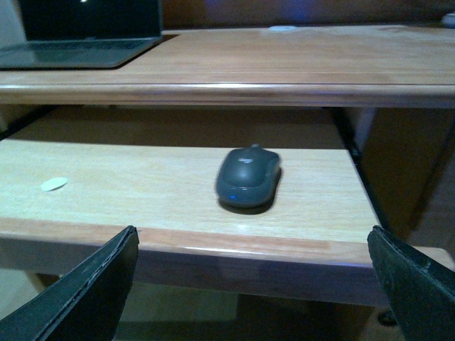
[request] How far is the small white disc from my fingertips? In centimetres, please. Return JSON.
[reply] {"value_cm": 30.1}
[request] What advance is still needed to bring the fingertips level with the mouse? In centimetres, please. Return JSON.
[reply] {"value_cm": 14.7}
